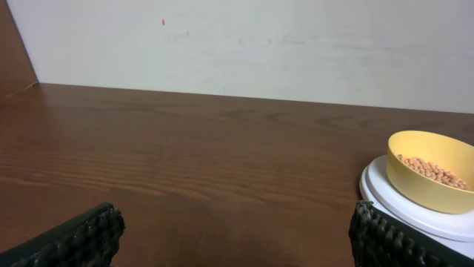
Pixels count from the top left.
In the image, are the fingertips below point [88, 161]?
yes
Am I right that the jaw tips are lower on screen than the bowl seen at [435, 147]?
yes
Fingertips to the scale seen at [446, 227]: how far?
approx. 28.1 centimetres
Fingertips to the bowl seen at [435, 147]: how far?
approx. 35.1 centimetres
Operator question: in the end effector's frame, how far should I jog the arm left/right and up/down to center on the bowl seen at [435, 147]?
26.7 centimetres to the right and 8.7 centimetres down
